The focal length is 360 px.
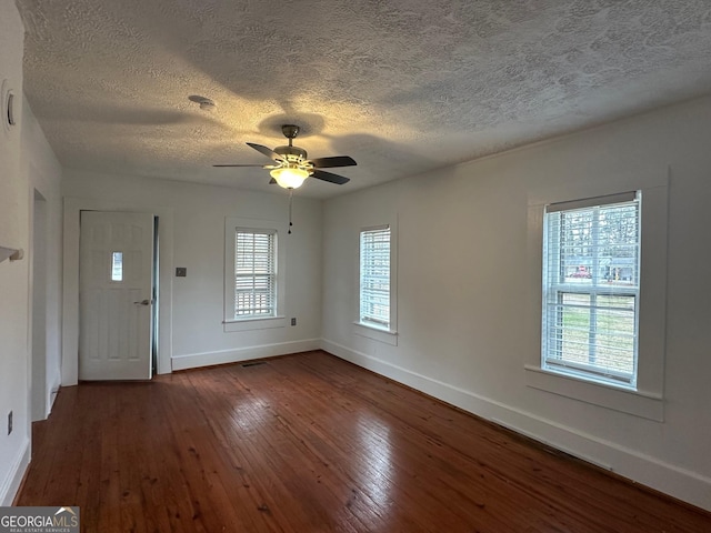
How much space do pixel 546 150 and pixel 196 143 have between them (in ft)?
9.92

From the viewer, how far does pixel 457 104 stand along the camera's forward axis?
2393 mm

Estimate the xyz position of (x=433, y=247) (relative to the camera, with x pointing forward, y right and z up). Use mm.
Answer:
(4027, 874, 217)

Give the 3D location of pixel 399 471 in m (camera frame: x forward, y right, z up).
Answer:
(2.58, 0.31, -1.46)

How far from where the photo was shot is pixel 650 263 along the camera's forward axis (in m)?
2.42

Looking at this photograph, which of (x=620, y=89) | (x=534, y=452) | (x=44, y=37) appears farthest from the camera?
(x=534, y=452)

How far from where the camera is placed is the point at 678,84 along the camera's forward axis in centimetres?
209

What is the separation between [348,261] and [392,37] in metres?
3.89

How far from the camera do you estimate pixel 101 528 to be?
1.96 metres

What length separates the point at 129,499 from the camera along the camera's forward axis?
2.21 metres

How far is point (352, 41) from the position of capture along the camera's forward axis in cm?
173

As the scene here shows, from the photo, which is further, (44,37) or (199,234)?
(199,234)

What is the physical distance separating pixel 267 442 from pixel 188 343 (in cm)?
247

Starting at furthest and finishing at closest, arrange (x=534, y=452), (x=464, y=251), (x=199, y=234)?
(x=199, y=234) → (x=464, y=251) → (x=534, y=452)

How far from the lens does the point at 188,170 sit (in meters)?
4.16

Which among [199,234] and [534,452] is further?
[199,234]

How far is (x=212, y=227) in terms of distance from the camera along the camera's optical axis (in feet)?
16.3

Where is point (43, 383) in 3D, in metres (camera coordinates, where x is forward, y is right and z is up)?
(3.22, -2.78, -1.05)

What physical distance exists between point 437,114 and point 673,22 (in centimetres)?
127

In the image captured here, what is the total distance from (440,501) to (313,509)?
79 centimetres

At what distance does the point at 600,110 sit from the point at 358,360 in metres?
3.98

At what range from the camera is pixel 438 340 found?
397 cm
